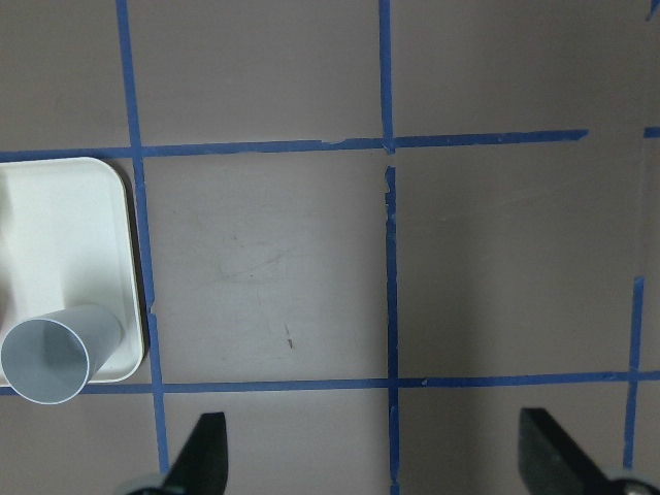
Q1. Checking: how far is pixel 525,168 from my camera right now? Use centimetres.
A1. about 45.2 centimetres

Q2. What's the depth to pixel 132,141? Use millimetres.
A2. about 456 millimetres

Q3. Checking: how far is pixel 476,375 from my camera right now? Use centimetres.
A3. about 48.4 centimetres

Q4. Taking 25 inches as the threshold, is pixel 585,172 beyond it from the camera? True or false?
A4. false

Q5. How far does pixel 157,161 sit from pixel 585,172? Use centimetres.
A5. about 40.7 centimetres

